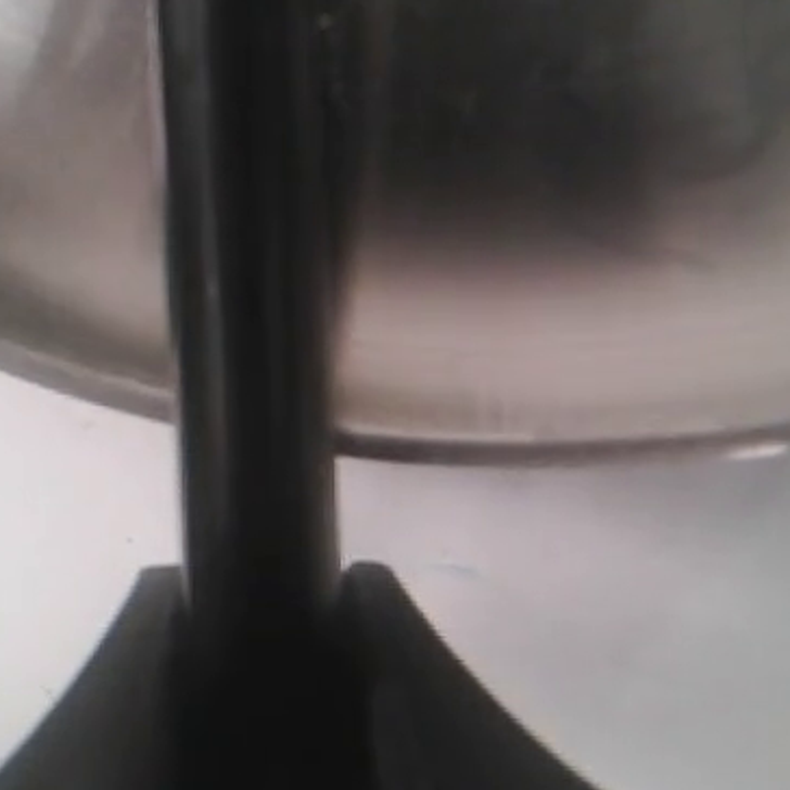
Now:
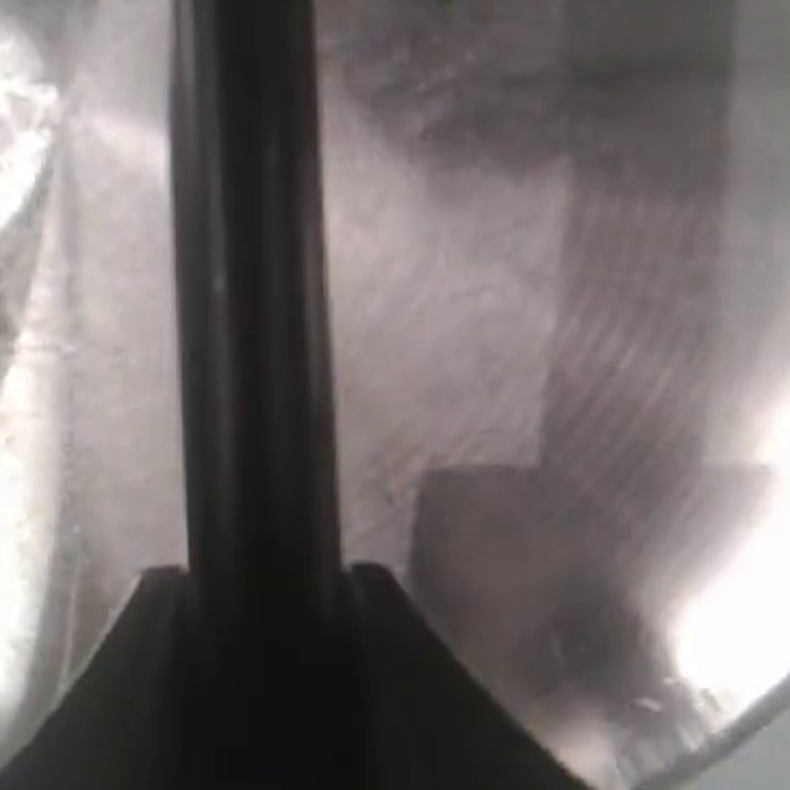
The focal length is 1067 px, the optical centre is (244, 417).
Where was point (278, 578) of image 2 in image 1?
moved
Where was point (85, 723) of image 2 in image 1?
on the gripper
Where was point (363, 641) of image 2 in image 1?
on the gripper
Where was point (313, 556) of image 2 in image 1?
on the gripper
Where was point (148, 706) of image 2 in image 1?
on the gripper
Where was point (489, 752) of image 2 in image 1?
on the gripper
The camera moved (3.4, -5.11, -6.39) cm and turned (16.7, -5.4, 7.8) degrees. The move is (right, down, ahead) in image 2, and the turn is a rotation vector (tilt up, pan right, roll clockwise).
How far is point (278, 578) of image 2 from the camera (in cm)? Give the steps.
Same point in image 1: it moved, so can't triangulate
Estimated depth ≈ 10.5 cm
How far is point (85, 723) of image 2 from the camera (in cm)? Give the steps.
Same point in image 1: it moves with the camera, so can't triangulate
Estimated depth ≈ 8.7 cm
